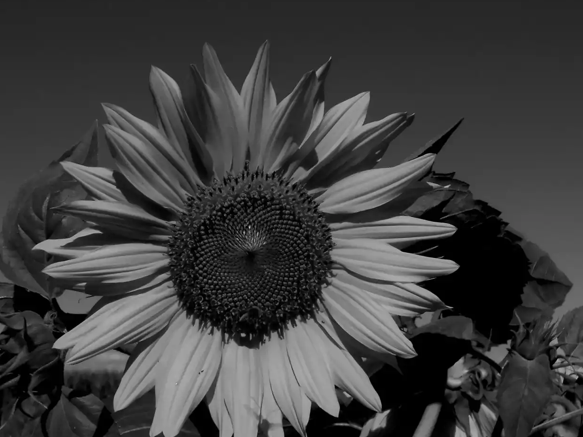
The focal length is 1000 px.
The depth of the sunflower head located at (247, 251) is 50.9 centimeters.
Along the camera's viewing axis, the large green leaf located at (43, 219) is 52.8 centimeters out.
The distance between the camera and the sunflower center disc comes out to 50.9 centimeters.
